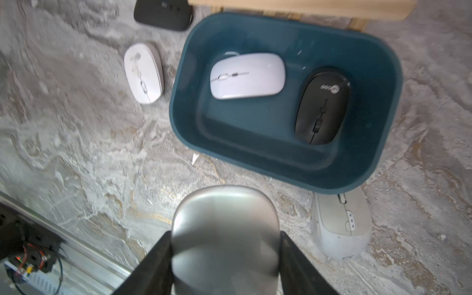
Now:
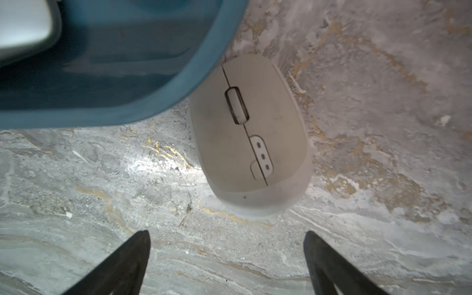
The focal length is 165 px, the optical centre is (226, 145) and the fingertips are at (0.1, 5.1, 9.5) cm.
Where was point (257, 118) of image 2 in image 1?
[350, 203]
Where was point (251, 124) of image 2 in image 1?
[347, 205]
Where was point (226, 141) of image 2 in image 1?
[334, 209]
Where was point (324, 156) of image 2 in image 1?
[373, 235]
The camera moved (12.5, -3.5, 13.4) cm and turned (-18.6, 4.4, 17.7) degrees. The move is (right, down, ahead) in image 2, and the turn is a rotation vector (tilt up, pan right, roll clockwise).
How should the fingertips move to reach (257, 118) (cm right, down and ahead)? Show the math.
Match in image 1: (350, 203)
Lens distortion: small
Corrected for the turn = (350, 203) rotated by (18.6, -4.4, -17.7) degrees = (332, 112)
Disparity in x = 332 - 257 = 75 px
Pixels from centre = 332 - 226 = 106 px
Depth = (focal length * move right - pixels from centre * move ahead) / disparity = (165 * 12.5 - 106 * 13.4) / 75 = (2062.5 - 1420.4) / 75 = 642.1 / 75 = 8.6 cm
Right of the camera = (x - centre x) * depth / focal length = (257 - 226) * 8.6 / 165 = 1.6 cm
Down from the camera = (y - centre y) * depth / focal length = (118 - 145) * 8.6 / 165 = -1.4 cm
Offset = (right, down, depth) - fingertips = (1.6, -1.4, 8.6) - (0.1, 5.1, 9.5) = (1.5, -6.5, -0.9) cm
Would the fingertips close on that exact spot? no
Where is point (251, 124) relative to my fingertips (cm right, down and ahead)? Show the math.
Match in image 1: (347, 205)
Lens distortion: small
Corrected for the turn = (347, 205) rotated by (18.6, -4.4, -17.7) degrees = (329, 114)
Disparity in x = 329 - 251 = 78 px
Pixels from centre = 329 - 226 = 103 px
Depth = (focal length * move right - pixels from centre * move ahead) / disparity = (165 * 12.5 - 103 * 13.4) / 78 = (2062.5 - 1380.2) / 78 = 682.3 / 78 = 8.7 cm
Right of the camera = (x - centre x) * depth / focal length = (251 - 226) * 8.7 / 165 = 1.3 cm
Down from the camera = (y - centre y) * depth / focal length = (124 - 145) * 8.7 / 165 = -1.1 cm
Offset = (right, down, depth) - fingertips = (1.3, -1.1, 8.7) - (0.1, 5.1, 9.5) = (1.2, -6.2, -0.8) cm
Would the fingertips close on that exact spot? no
